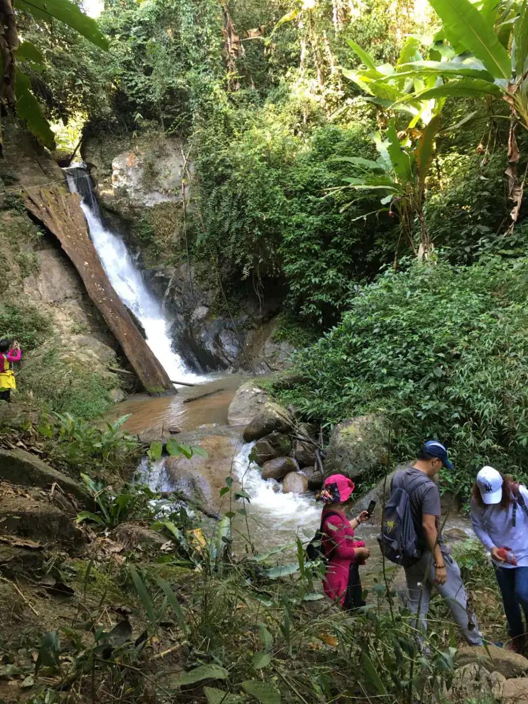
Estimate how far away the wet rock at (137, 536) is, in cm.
309.8
